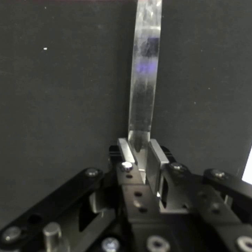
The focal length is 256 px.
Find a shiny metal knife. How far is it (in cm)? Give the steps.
Location: (143, 91)
Edges: (130, 88), (155, 90)
Size in the image = √((155 − 130)² + (90 − 88)²) = 25 px
Real size ≈ 1.5 cm
Depth = focal length × real size / size in the image = 256 × 1.5 / 25 = 15.4 cm
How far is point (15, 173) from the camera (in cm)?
20.3
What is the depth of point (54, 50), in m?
0.173
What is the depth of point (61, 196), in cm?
10.3
